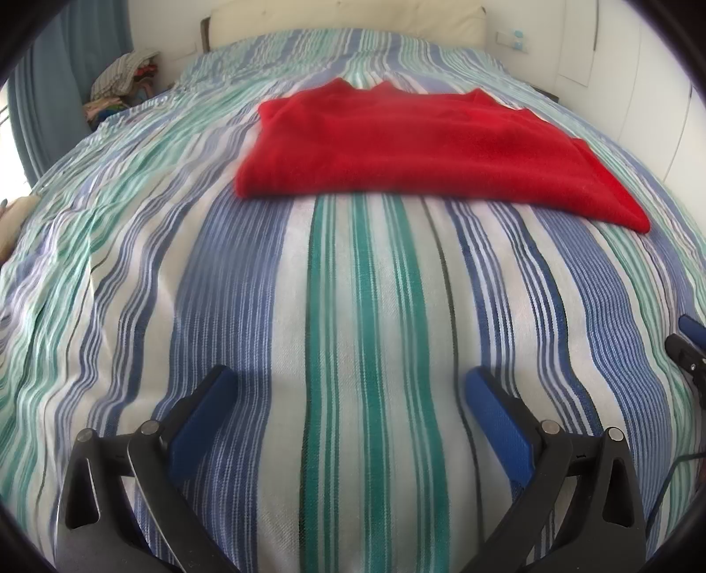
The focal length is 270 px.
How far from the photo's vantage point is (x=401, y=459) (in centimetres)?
7.2

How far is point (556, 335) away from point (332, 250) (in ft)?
0.35

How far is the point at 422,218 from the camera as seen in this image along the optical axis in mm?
131

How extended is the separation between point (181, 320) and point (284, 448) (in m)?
0.07

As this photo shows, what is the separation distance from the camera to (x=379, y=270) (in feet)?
0.36

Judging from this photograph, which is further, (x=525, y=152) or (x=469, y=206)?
(x=525, y=152)

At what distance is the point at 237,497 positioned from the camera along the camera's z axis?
6.4 cm

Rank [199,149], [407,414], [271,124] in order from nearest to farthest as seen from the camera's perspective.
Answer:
[407,414]
[271,124]
[199,149]

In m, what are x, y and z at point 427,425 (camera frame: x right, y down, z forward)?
(0.026, 0.044, 0.079)

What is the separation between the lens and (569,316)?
0.09 metres

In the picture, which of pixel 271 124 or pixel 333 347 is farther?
pixel 271 124

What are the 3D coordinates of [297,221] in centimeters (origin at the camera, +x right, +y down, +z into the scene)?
(-2.6, -3.5, 13.2)

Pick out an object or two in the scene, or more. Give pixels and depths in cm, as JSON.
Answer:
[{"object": "red knitted garment", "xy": [419, 150], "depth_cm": 16.6}, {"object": "striped bedspread", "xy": [353, 309], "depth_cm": 10.1}]

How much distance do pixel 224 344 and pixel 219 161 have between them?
0.536 feet

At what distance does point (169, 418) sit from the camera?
0.201ft

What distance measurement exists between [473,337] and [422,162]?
115 mm

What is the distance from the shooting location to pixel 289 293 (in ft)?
0.35

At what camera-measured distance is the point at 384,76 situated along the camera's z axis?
386mm
